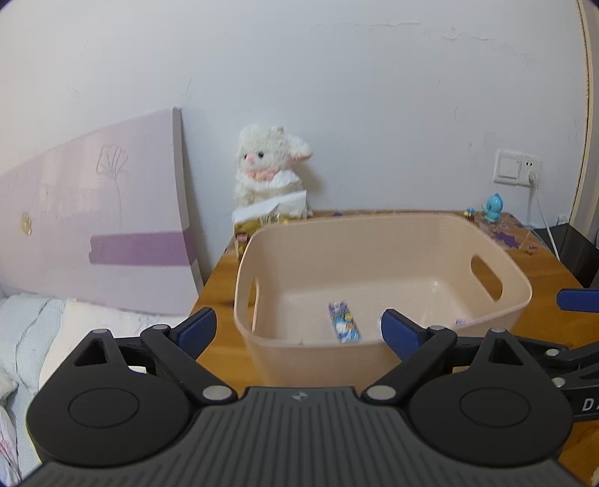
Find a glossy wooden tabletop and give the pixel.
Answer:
(543,273)

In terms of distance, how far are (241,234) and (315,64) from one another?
40.0cm

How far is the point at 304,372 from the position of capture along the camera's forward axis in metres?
0.216

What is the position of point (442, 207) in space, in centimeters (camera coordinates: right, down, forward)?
(36.9, -9.4, 66.3)

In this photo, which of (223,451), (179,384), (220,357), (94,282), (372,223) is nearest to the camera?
(223,451)

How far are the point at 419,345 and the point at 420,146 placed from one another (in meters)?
0.609

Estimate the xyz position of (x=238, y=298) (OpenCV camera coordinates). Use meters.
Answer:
(-0.057, 0.049, 0.246)

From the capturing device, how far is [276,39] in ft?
1.621

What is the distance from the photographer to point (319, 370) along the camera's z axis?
0.212 metres

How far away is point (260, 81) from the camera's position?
0.546 m

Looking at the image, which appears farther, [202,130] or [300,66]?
[202,130]

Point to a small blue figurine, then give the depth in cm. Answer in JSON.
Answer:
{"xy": [493, 208], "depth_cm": 57.6}

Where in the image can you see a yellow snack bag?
(256, 225)

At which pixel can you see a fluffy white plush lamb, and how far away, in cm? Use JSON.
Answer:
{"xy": [267, 168], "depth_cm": 53.6}

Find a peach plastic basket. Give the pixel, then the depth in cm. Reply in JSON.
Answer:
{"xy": [389, 232], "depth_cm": 37.7}

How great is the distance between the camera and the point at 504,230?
0.555 meters

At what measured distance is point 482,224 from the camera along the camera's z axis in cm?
58.5

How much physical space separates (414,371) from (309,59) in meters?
0.626

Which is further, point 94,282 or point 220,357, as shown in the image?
point 94,282

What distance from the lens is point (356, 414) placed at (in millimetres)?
53

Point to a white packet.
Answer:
(460, 322)

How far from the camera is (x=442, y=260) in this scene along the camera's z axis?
389mm

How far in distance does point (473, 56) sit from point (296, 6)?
428 mm
